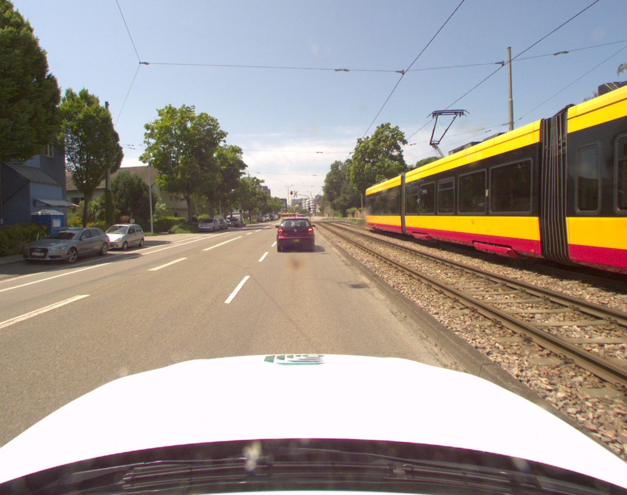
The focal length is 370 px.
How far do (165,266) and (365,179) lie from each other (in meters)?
59.7

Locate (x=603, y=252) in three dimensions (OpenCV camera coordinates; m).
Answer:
(4.93, 0.06, 6.70)

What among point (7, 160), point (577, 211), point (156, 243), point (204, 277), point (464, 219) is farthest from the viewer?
point (156, 243)

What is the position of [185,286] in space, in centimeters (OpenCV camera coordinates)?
(-286, 84, 809)

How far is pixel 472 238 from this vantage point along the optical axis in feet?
37.9

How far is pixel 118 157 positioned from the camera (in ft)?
90.4

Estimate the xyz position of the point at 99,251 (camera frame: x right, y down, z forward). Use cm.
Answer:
(-1081, 17, 1785)

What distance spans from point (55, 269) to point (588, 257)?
16.5 metres

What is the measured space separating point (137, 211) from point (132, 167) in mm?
25698

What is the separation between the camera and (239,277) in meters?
9.18

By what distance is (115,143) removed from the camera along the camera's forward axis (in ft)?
90.6

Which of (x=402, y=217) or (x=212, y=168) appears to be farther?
(x=212, y=168)

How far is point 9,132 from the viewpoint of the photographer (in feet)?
50.4

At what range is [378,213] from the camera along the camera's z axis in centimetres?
2490

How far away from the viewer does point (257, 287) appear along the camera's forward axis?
7.96m

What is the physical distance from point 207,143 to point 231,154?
8.80 meters

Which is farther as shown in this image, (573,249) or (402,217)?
(402,217)

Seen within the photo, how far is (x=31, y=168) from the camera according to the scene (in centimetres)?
2214

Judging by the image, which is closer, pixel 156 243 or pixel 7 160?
pixel 7 160

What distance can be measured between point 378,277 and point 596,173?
171 inches

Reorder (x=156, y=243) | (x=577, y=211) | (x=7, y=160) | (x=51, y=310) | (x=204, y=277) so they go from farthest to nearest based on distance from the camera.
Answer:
(x=156, y=243)
(x=7, y=160)
(x=204, y=277)
(x=577, y=211)
(x=51, y=310)

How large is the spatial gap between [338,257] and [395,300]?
6934 mm

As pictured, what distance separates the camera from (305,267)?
10.9 metres
